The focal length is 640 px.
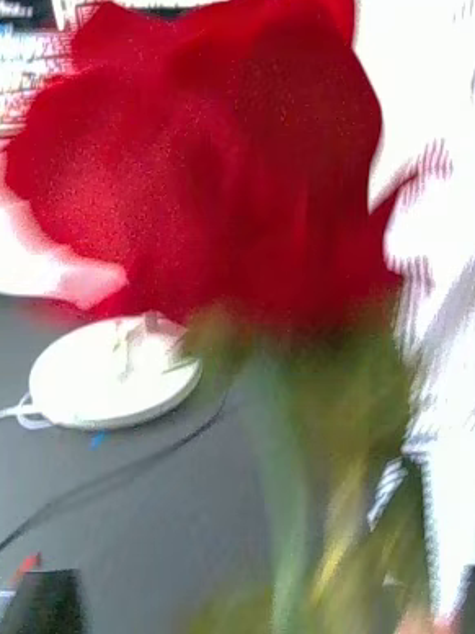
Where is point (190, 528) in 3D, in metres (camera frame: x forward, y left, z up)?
(1.581, 0.113, -0.505)

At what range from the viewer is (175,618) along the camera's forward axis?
1.38 meters

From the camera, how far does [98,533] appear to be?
5.208 feet

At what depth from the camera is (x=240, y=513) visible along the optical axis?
1.61 meters

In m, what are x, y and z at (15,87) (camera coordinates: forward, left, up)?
(1.710, 0.602, 0.623)

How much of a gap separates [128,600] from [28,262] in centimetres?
149.4

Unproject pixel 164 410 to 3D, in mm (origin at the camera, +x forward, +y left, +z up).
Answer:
(1979, 221, -281)

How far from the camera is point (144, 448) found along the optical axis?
1.84 metres

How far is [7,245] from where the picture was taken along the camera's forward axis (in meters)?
2.52

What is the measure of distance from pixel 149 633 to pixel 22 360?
1195 mm

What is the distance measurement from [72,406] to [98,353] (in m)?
0.28

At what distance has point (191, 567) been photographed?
1.48m

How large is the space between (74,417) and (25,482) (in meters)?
0.23

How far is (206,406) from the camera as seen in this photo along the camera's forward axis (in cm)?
199.0

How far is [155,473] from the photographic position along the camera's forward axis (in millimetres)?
1751

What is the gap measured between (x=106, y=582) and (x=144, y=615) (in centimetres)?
12.8

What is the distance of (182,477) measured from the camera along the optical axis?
1731mm
